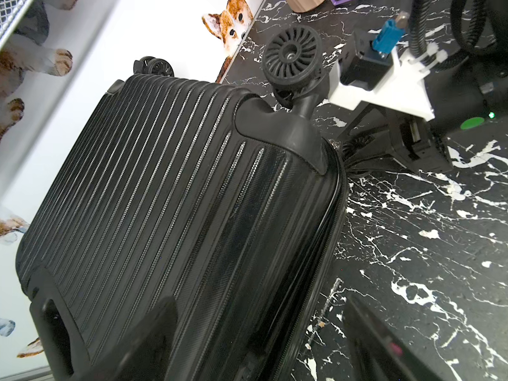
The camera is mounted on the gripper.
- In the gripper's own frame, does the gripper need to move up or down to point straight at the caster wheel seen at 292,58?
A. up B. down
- A. up
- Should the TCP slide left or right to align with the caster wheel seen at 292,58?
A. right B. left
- A. right
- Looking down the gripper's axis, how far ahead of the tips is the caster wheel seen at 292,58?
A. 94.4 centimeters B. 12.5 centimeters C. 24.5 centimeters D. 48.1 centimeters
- B. 12.5 centimeters
